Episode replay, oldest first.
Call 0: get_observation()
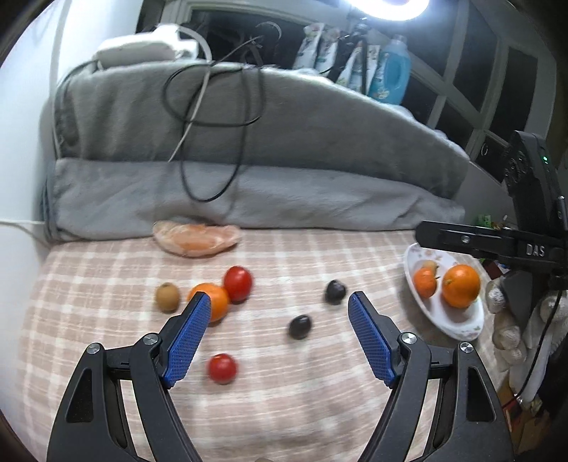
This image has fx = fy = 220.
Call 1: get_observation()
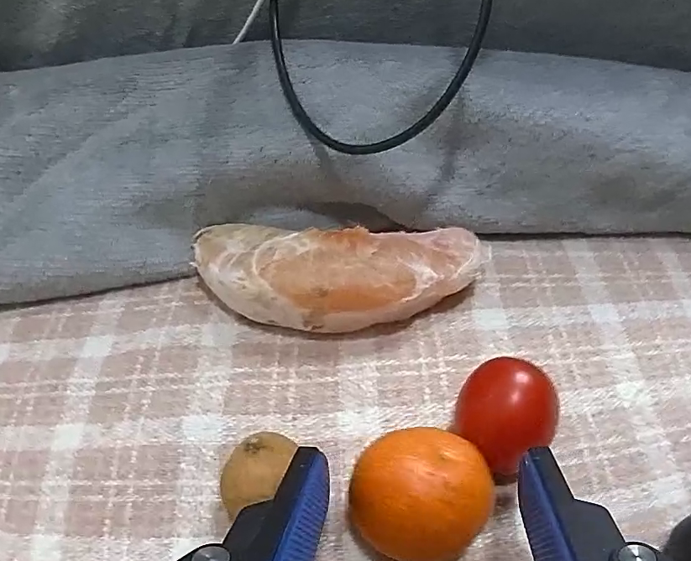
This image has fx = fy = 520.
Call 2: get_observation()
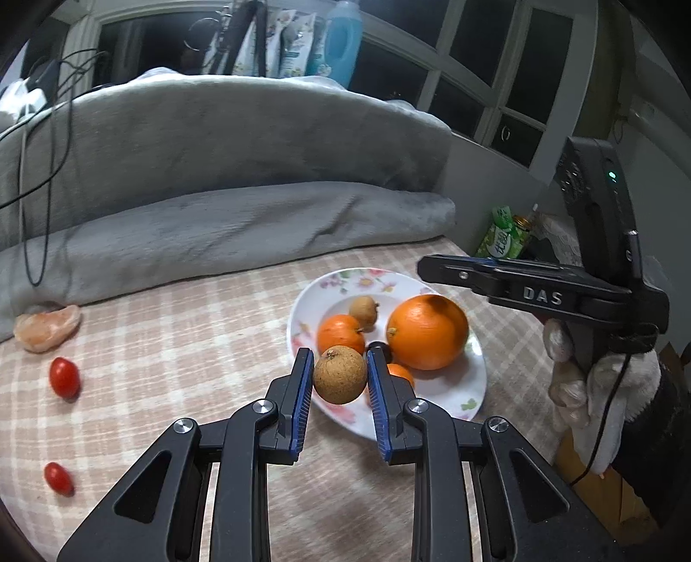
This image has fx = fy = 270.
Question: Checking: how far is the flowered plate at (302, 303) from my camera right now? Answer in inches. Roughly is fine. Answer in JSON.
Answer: {"estimate_in": 9}

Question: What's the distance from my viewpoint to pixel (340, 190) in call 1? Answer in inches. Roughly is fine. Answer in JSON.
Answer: {"estimate_in": 8}

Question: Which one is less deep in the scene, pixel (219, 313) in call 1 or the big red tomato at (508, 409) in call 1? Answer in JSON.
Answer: {"estimate": "big red tomato at (508, 409) in call 1"}

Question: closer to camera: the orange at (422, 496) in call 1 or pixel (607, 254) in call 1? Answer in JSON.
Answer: {"estimate": "orange at (422, 496) in call 1"}

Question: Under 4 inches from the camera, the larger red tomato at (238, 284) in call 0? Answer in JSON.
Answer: {"estimate": false}

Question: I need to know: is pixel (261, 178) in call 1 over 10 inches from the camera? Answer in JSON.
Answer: {"estimate": false}

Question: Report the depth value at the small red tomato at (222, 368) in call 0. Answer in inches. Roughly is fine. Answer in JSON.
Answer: {"estimate_in": 5}

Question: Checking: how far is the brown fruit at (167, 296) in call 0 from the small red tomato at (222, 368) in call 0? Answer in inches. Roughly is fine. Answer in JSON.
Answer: {"estimate_in": 3}

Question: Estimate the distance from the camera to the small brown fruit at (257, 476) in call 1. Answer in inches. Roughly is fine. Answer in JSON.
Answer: {"estimate_in": 5}

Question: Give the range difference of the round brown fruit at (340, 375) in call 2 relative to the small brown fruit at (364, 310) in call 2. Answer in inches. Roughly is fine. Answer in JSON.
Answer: {"estimate_in": -5}

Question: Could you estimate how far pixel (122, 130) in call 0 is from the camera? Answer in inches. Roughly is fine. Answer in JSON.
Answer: {"estimate_in": 8}

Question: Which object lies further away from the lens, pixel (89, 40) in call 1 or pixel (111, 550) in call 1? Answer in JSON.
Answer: {"estimate": "pixel (89, 40) in call 1"}

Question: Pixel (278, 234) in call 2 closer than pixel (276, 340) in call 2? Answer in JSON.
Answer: {"estimate": false}

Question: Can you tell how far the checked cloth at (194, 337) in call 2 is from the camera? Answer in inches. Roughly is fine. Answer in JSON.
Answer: {"estimate_in": 8}

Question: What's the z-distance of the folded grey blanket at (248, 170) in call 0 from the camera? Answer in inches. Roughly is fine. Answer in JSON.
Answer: {"estimate_in": 11}

